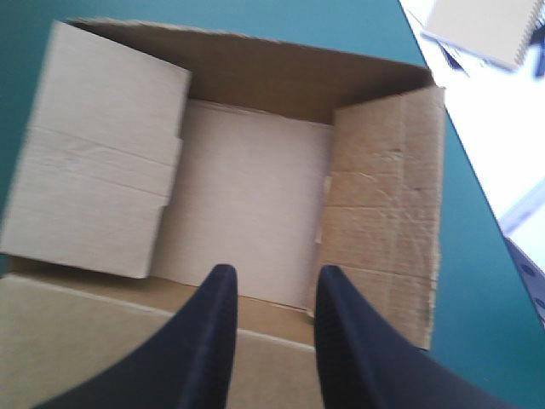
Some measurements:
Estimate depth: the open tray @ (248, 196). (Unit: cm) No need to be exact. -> 40
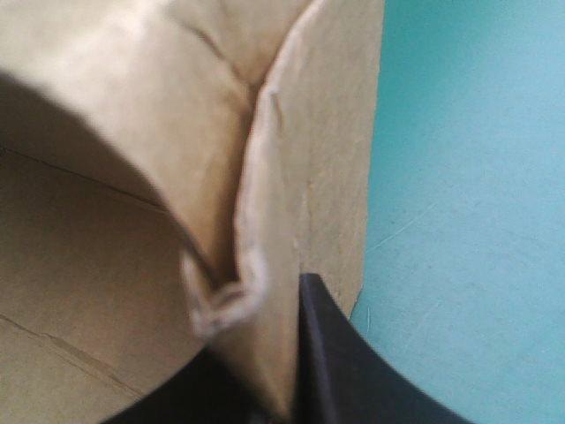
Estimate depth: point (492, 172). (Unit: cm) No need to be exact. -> 25
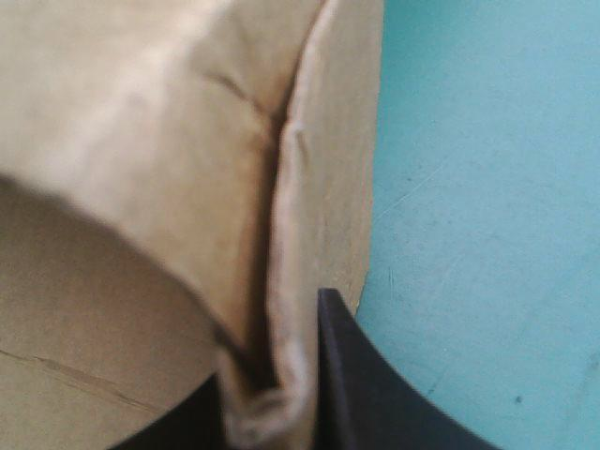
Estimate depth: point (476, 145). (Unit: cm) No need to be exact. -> 25
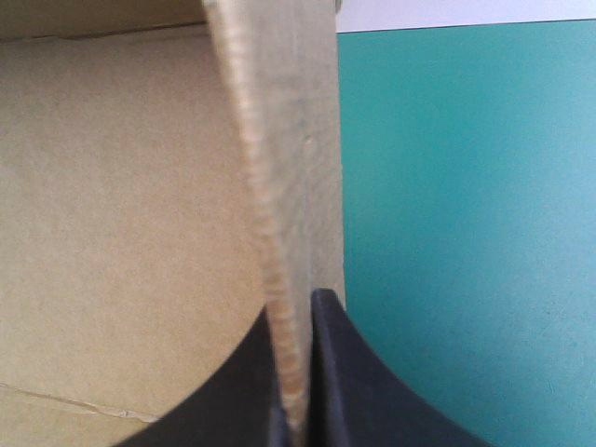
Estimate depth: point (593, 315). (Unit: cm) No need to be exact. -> 36
